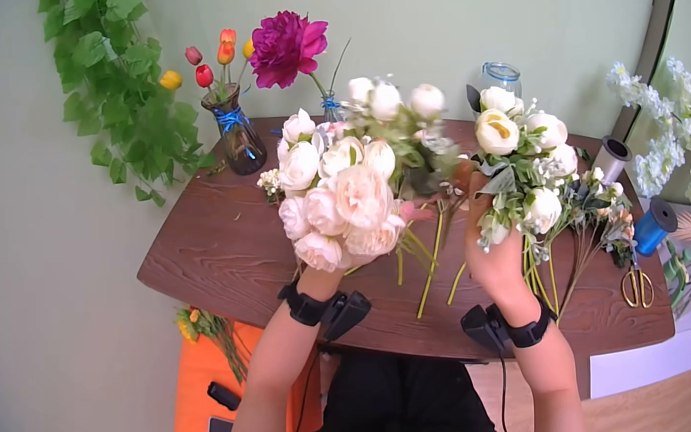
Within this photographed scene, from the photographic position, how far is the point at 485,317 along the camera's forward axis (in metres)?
0.283

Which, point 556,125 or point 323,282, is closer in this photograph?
point 556,125

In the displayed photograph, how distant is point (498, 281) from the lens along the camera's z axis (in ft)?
0.732

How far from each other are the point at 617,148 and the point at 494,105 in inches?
24.01

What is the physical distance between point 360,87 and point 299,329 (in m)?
0.258

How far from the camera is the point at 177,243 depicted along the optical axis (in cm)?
62.3

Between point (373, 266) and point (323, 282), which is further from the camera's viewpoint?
point (373, 266)

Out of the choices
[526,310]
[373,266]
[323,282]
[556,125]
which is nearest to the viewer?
[556,125]

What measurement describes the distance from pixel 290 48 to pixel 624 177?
870mm

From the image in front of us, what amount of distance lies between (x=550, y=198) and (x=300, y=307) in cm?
25.9

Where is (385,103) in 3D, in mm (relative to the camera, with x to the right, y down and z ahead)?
(28, -79, 199)

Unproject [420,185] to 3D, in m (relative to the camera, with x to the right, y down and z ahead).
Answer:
(0.070, -0.029, 0.271)

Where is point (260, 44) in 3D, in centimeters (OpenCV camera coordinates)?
(-15.6, -29.3, 44.6)

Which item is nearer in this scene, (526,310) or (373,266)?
(526,310)

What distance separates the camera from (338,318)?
0.332 m

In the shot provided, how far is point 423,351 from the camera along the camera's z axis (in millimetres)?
412

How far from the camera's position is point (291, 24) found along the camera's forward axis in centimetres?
41.5

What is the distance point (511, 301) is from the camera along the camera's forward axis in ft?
0.757

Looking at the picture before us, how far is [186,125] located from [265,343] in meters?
0.713

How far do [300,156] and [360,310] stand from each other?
20.0 centimetres

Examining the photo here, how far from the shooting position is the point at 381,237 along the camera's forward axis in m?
0.189

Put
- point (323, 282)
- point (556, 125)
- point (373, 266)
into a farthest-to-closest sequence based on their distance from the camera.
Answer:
point (373, 266) → point (323, 282) → point (556, 125)

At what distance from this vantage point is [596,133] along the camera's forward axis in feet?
1.985
